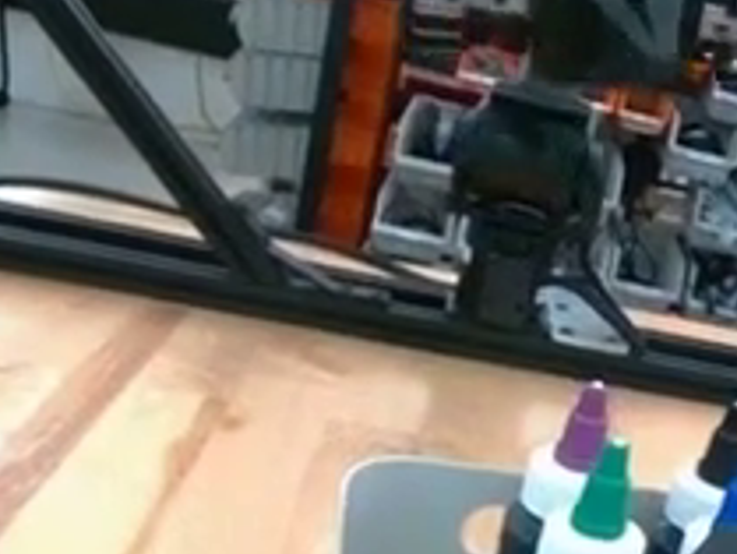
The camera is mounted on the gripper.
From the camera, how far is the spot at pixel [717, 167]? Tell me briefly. About 213.8 cm from the camera.
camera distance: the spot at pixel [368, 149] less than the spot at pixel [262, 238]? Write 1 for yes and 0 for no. 0
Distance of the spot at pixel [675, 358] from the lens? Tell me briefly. Estimated at 72.7 cm.
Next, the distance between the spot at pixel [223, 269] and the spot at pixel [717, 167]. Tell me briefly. approx 162.4 cm
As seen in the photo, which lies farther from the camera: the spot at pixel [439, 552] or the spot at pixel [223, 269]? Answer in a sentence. I think the spot at pixel [223, 269].
